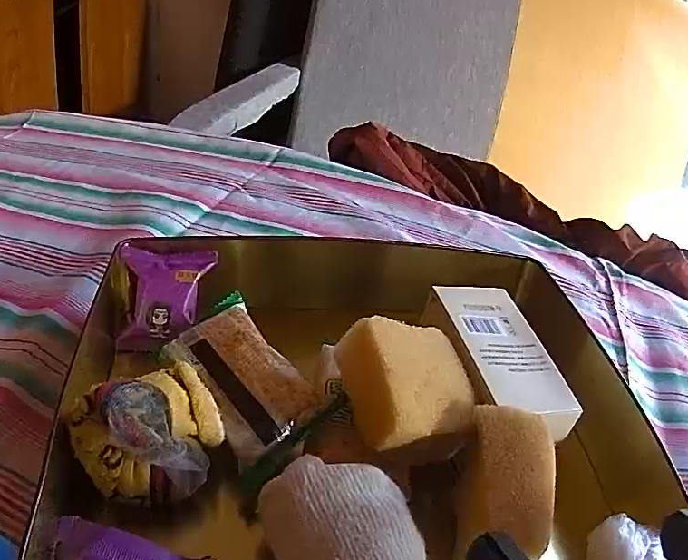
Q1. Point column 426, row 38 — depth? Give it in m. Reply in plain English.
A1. Point column 426, row 38 sits 0.970m from the camera.

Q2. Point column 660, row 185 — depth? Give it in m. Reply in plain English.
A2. Point column 660, row 185 sits 0.950m from the camera.

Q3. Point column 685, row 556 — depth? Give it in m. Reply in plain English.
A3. Point column 685, row 556 sits 0.154m from the camera.

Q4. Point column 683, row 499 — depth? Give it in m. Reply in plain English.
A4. Point column 683, row 499 sits 0.215m from the camera.

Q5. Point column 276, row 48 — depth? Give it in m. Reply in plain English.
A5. Point column 276, row 48 sits 1.100m from the camera.

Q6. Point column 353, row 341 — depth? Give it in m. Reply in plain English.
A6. Point column 353, row 341 sits 0.252m from the camera.

